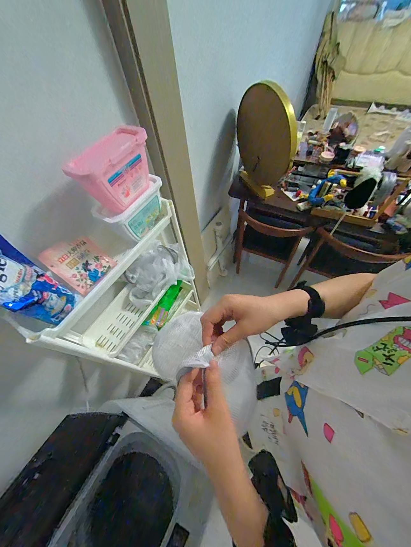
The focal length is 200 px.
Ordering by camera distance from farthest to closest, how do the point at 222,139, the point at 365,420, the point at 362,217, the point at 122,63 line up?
1. the point at 222,139
2. the point at 362,217
3. the point at 122,63
4. the point at 365,420

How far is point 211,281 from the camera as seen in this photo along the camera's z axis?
162.3cm

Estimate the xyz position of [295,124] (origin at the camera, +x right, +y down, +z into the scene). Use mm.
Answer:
(419, -695, 915)

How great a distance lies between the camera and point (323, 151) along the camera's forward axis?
1056 millimetres

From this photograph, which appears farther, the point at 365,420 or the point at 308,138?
the point at 308,138

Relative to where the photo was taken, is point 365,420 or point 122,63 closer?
point 365,420

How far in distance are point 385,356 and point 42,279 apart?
0.544m

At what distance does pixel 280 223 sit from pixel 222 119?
0.670 meters

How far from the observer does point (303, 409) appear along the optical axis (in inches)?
10.28

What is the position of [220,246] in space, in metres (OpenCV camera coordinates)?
(0.118, -0.207, 1.493)

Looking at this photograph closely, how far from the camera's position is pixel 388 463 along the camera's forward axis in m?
0.160

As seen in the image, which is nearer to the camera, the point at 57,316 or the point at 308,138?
the point at 57,316

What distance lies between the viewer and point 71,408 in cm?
71.2

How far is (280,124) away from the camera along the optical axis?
0.908 metres

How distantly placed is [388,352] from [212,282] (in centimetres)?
145.0

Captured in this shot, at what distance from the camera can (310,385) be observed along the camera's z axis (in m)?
0.257

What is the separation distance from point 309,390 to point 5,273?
19.74 inches

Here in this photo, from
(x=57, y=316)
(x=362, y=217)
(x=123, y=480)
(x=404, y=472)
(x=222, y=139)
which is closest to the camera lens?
(x=404, y=472)

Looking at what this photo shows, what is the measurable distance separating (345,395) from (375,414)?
30 millimetres

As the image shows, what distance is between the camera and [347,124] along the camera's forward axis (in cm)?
110.6

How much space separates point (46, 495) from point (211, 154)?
157.0 cm

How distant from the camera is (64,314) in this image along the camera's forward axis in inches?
16.74

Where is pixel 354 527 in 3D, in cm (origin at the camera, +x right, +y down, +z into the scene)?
(12.3, 21.0, 16.1)
